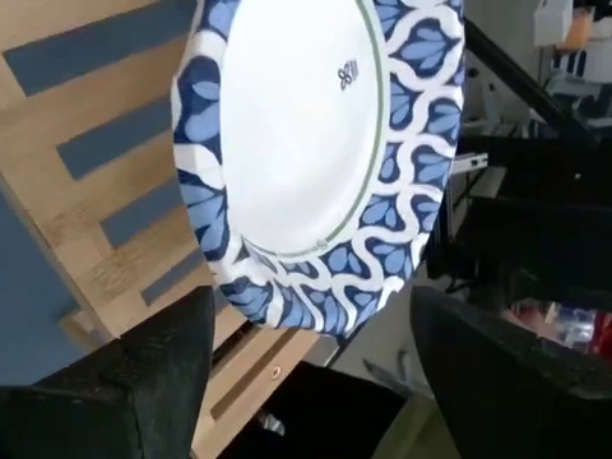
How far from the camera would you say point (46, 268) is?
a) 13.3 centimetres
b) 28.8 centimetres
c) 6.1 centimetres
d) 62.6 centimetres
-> b
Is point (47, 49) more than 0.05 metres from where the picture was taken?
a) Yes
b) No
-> a
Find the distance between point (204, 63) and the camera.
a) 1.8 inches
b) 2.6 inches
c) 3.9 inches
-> c
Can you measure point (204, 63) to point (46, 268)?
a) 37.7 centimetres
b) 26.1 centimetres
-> b
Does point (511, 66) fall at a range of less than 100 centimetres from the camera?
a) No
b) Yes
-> b
